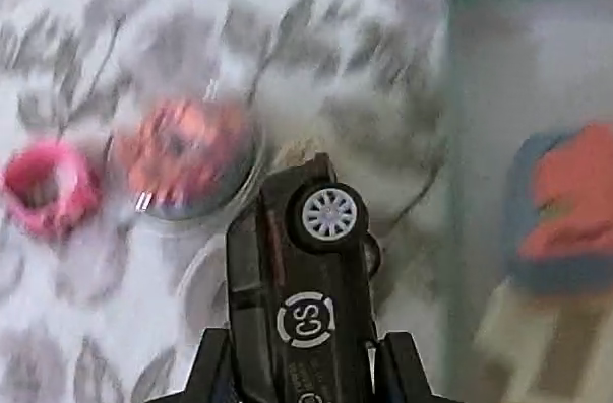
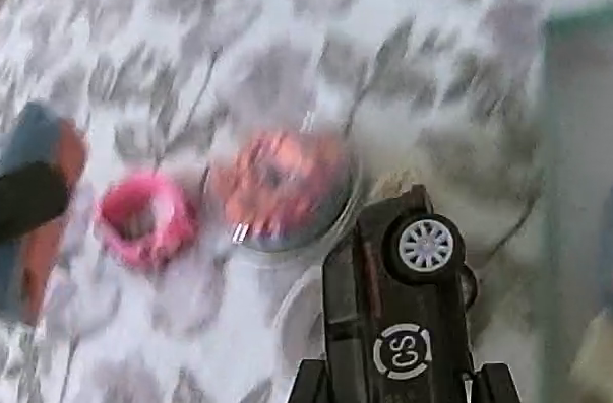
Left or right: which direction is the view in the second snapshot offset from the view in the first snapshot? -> Left
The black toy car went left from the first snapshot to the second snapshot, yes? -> No
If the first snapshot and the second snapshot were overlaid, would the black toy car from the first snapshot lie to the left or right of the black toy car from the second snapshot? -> Left
